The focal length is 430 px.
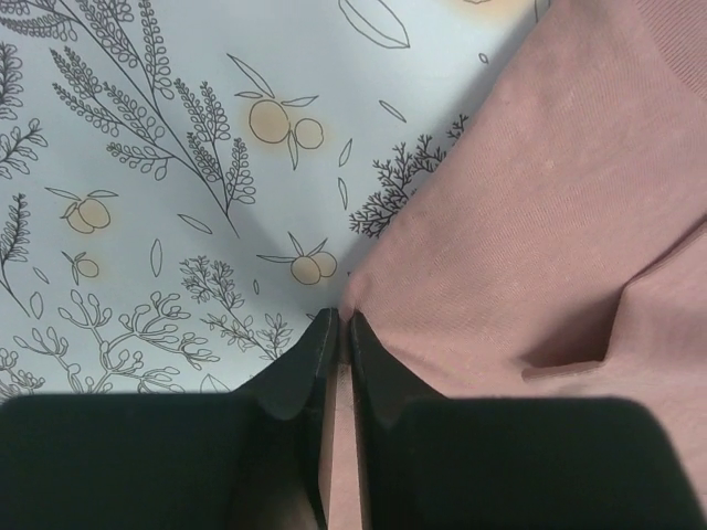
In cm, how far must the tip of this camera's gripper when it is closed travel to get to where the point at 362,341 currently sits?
3.7

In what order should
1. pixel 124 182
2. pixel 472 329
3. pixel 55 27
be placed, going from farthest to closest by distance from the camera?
pixel 472 329, pixel 124 182, pixel 55 27

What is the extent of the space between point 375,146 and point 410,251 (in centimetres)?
3.7

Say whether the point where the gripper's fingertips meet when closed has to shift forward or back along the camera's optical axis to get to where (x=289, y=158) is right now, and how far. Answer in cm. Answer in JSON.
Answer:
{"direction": "back", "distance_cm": 2.8}

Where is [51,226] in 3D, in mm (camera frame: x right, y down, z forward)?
(-89, -13, 130)

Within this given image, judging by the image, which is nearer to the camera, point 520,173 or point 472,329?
point 520,173

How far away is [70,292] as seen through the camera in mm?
143

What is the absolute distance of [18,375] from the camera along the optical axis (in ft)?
0.531

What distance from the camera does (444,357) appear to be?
0.544 feet

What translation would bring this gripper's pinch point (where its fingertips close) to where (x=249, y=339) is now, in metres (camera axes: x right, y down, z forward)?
(-0.033, 0.007, 0.006)

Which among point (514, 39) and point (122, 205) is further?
point (122, 205)

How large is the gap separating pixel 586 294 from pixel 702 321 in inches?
1.90

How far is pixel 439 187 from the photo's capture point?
0.422 ft

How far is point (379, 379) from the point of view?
87mm

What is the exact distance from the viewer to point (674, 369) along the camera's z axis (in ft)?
0.550

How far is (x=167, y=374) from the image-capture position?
0.164 metres

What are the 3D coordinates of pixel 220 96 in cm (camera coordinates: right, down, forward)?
(-3.3, -4.5, 11.3)

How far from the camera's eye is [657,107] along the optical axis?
0.387 feet

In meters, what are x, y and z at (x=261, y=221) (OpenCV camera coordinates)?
(-0.025, -0.014, 0.132)

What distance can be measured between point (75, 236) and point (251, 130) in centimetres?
6.6

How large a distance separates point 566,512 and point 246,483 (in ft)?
0.102

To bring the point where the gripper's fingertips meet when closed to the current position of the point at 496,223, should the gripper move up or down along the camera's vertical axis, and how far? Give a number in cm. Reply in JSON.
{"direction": "up", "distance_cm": 3.2}

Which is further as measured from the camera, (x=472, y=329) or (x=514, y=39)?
(x=472, y=329)

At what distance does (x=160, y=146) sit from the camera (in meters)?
0.119

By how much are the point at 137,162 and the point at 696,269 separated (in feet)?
0.598

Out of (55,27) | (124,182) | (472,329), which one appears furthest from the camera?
(472,329)
